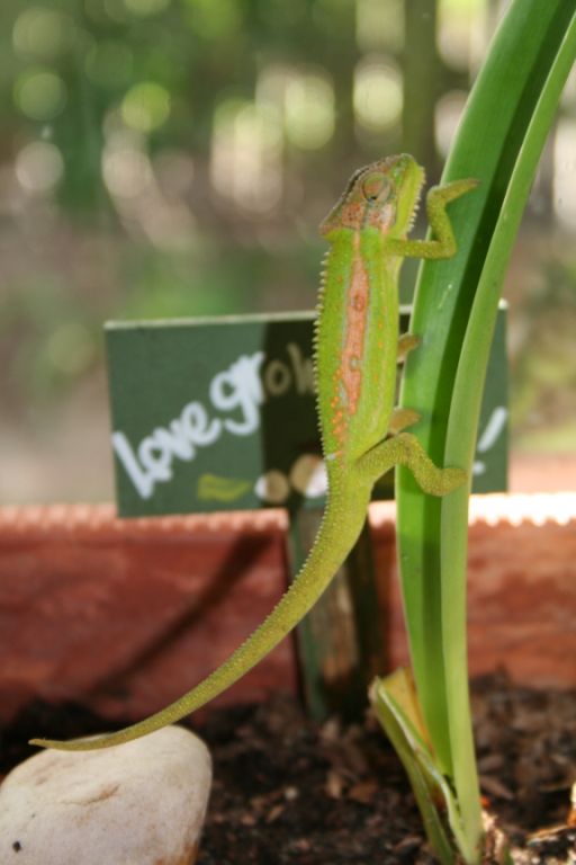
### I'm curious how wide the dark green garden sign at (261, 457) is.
10.5 centimetres

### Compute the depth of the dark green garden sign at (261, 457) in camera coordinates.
34.1 centimetres

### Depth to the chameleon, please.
26.5 centimetres

